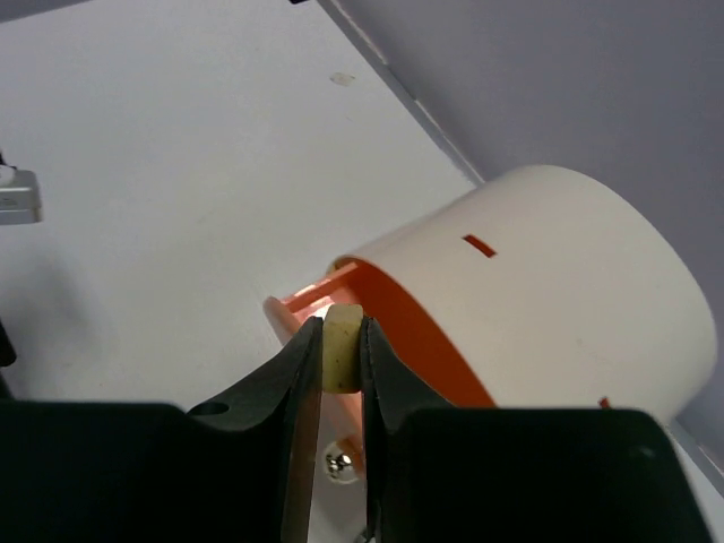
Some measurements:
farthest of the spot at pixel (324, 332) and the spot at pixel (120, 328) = spot at pixel (120, 328)
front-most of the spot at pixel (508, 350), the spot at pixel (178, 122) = spot at pixel (508, 350)
